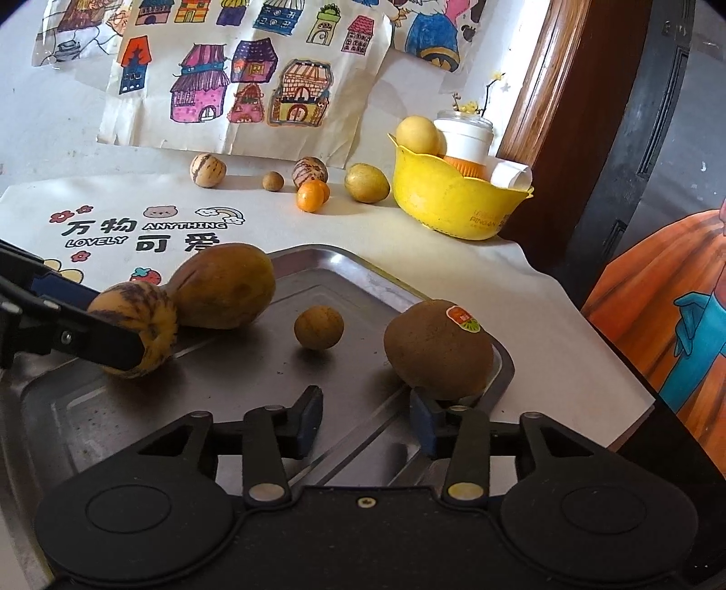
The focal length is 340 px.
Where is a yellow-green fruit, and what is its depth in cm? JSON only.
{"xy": [366, 183], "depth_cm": 43.8}
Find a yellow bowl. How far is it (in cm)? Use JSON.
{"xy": [457, 205], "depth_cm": 38.8}
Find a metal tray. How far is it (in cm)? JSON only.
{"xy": [369, 429], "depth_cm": 17.0}
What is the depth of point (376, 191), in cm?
44.8
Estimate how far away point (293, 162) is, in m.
0.454
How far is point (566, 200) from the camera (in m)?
0.530
